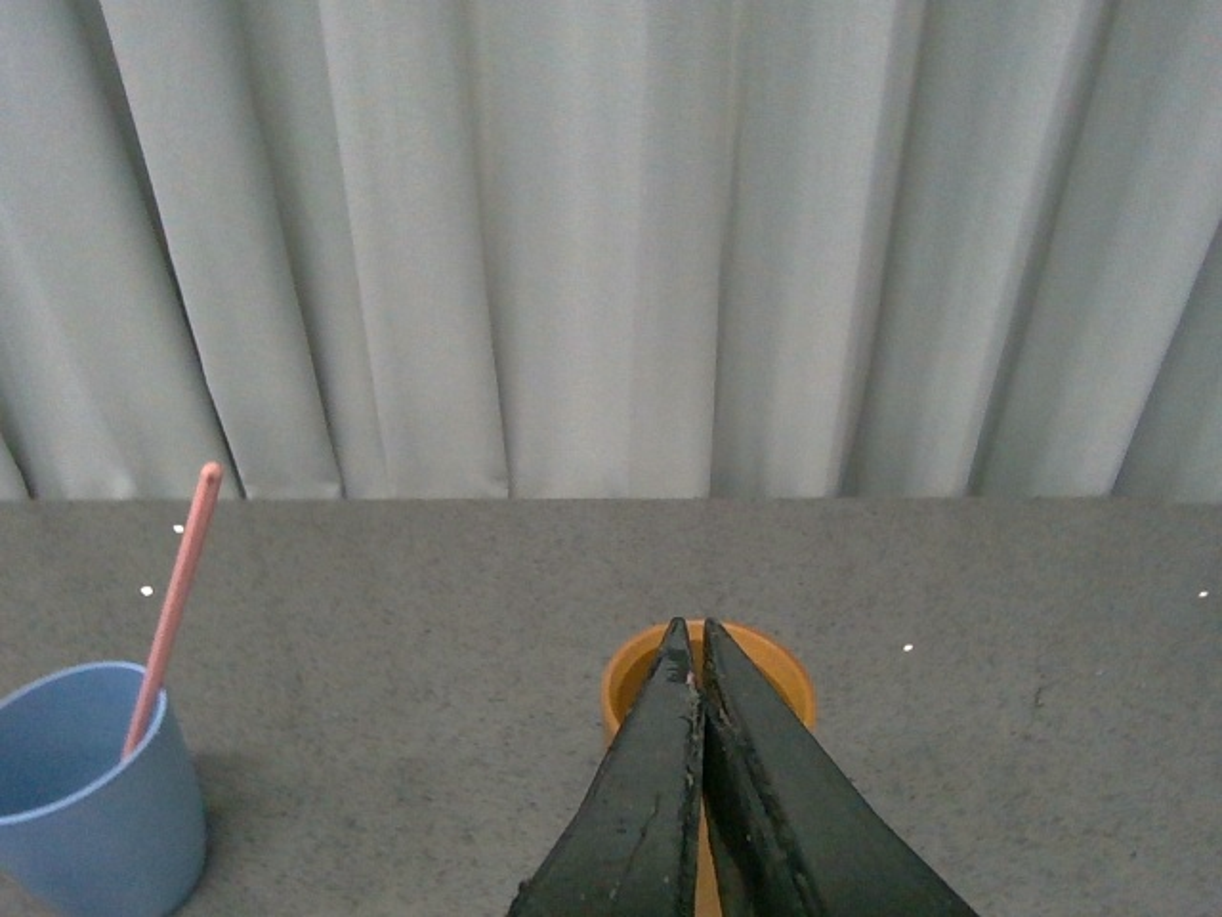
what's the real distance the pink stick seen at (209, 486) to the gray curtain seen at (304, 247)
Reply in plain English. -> About 13.3 inches apart.
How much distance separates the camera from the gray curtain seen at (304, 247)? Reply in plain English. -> That's 21.8 inches.
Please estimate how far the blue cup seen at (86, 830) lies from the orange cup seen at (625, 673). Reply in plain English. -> 8.5 inches
